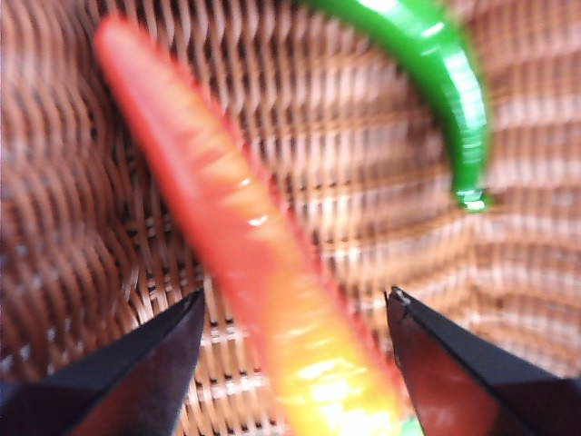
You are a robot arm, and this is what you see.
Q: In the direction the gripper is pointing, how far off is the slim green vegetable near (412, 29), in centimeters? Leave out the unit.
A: 3.5
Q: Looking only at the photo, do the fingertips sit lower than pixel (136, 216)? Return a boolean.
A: True
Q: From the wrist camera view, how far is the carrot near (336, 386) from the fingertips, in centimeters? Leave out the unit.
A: 2.2
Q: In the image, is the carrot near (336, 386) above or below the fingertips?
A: Below
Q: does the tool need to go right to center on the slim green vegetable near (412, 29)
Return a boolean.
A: True
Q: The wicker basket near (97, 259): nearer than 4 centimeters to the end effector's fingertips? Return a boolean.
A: False
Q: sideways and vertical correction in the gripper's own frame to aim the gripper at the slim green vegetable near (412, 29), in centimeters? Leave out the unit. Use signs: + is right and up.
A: 3.4, 8.1
